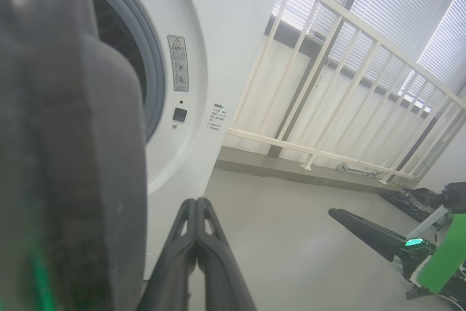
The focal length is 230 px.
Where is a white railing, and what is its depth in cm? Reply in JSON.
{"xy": [383, 130], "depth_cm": 157.9}
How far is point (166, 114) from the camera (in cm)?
39.2
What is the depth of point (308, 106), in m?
1.36
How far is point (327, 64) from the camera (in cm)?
123.1
